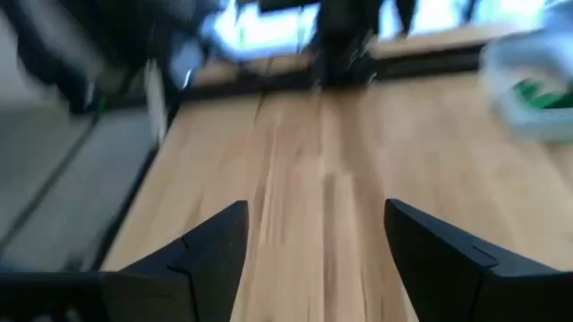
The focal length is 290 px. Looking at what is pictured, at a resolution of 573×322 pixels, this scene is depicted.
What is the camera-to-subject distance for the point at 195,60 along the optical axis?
686 mm

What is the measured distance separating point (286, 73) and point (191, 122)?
0.747ft

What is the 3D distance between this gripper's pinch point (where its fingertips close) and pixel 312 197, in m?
0.320

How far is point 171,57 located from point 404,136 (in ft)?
1.555

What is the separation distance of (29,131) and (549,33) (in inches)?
121.66

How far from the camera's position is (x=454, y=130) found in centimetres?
46.4

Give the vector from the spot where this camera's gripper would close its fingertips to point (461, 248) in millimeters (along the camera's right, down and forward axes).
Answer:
(29, 2, -42)

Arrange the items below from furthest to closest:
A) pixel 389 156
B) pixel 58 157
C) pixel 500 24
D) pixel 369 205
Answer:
pixel 58 157 > pixel 500 24 > pixel 389 156 > pixel 369 205

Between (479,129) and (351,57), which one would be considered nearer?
(479,129)

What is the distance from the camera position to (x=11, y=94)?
2.511 metres

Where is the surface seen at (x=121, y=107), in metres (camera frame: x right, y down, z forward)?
(-0.400, -0.126, 0.675)

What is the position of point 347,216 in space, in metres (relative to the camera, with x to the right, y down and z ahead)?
(0.076, 0.075, 0.395)

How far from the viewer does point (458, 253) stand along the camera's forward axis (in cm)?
6.5

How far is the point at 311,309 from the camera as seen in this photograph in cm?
32.5

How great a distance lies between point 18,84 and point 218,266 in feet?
11.069

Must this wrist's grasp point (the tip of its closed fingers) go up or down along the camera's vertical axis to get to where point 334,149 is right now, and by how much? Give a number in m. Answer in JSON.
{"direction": "up", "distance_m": 0.038}

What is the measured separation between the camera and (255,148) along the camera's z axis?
1.700 ft

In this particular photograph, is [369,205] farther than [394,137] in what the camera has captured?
No

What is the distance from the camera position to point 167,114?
0.638 meters

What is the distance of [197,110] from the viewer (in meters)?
0.633

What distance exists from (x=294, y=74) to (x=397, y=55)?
0.219 meters

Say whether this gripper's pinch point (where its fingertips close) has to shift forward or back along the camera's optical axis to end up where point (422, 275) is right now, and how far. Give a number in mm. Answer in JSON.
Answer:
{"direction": "back", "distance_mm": 29}

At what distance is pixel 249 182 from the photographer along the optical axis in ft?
1.533

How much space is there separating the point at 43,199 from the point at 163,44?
168.7 centimetres

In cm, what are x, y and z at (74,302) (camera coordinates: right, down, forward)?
(-2.7, 1.8, 3.6)

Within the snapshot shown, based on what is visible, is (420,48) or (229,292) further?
(420,48)

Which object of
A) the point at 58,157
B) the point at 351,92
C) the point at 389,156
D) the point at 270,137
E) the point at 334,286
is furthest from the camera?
the point at 58,157
